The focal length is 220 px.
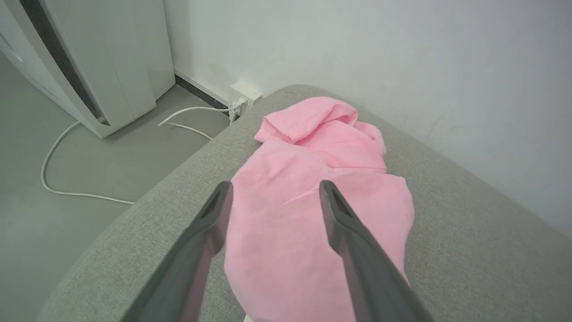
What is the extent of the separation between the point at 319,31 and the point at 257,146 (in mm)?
348

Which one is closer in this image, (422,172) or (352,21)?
(422,172)

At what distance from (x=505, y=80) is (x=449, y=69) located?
92mm

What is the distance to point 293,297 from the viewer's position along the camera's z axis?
15.2cm

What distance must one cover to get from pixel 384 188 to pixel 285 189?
0.097 m

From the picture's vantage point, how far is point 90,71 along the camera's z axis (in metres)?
0.500

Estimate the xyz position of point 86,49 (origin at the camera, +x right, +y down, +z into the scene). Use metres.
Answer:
(-0.437, -0.234, 0.467)

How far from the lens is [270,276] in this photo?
156 mm

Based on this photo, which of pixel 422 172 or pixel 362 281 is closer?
pixel 362 281

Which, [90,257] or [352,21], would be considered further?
[352,21]

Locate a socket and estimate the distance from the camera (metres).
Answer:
(245, 89), 0.698 metres

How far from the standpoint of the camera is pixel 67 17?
0.401 metres

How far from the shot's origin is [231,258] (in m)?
0.161

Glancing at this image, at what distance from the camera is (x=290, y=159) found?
8.42 inches

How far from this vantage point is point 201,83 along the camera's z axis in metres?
0.826

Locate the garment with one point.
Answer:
(303, 147)

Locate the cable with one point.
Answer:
(44,181)

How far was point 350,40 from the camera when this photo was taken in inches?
18.33

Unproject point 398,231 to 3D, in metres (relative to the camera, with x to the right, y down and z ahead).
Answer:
(0.094, 0.063, 0.180)

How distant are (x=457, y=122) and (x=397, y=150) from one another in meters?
0.230

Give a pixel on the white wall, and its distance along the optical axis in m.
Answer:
(401, 53), 0.431 m
